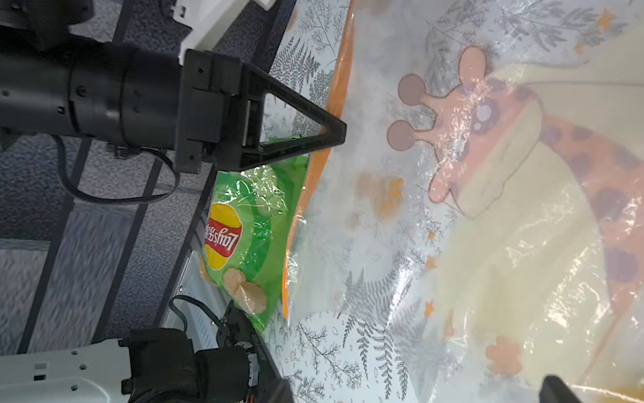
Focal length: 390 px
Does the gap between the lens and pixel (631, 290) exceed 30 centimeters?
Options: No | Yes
No
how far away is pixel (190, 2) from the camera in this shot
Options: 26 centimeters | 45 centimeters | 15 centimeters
26 centimeters
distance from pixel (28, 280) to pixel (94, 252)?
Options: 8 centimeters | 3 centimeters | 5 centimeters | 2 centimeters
8 centimeters
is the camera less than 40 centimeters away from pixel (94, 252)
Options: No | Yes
No
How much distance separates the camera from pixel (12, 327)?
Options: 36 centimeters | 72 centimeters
72 centimeters
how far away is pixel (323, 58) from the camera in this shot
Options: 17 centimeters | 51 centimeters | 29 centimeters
51 centimeters
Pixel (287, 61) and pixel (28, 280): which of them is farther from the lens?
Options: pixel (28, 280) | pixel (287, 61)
pixel (28, 280)
